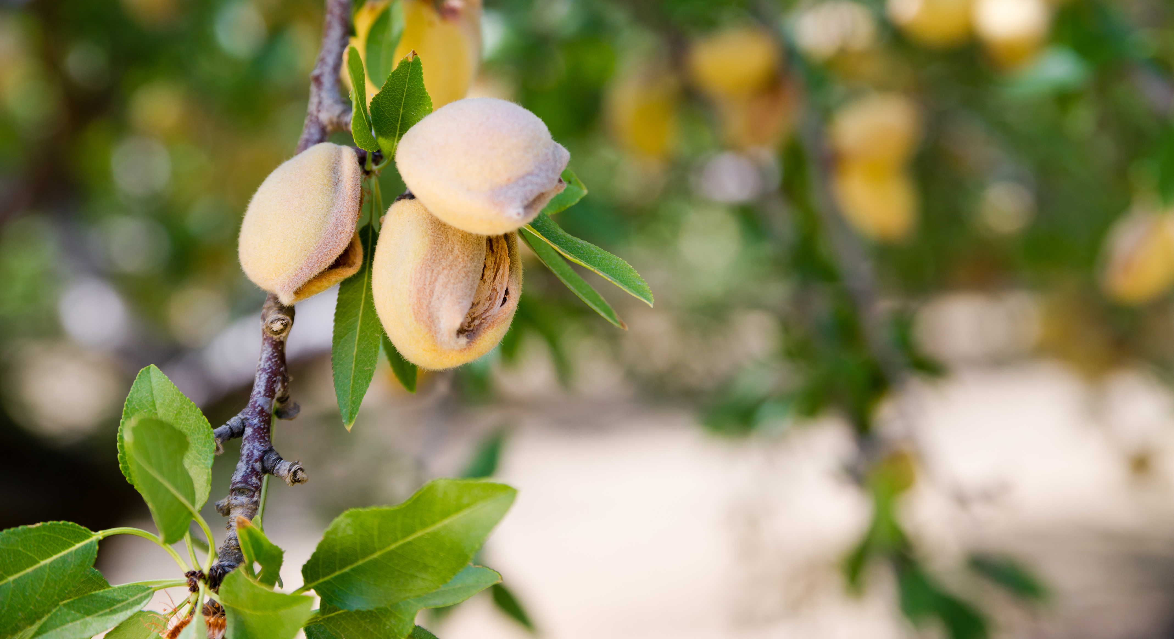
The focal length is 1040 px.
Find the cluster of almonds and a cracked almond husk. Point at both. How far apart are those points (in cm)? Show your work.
Cluster of almonds: at (418, 231), depth: about 23.9 cm
Cracked almond husk: at (443, 286), depth: about 23.7 cm
Difference across the image: about 1.4 cm
Depth difference = 23.9 - 23.7 = 0.2 cm
Distance = sqrt(difference across the image^2 + depth difference^2) = sqrt(1.4^2 + 0.2^2) = 1.4 cm
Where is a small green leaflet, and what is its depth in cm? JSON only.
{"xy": [405, 543], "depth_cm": 22.5}
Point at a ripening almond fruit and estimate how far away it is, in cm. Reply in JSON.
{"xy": [481, 164], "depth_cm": 22.6}
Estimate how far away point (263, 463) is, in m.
0.229
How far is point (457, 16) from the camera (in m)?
0.332
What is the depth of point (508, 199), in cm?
22.4
